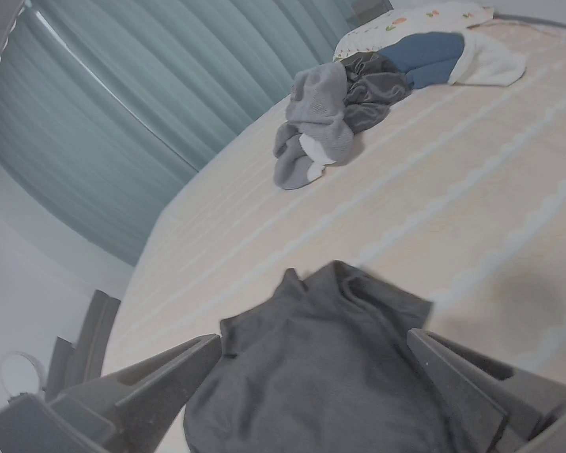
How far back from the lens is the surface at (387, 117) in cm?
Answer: 30.5 cm
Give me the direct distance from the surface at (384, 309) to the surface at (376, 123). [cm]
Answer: 31.0 cm
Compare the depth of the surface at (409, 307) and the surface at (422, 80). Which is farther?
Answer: the surface at (422, 80)
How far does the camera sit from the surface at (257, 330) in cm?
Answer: 20.7 cm
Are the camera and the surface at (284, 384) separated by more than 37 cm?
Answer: no
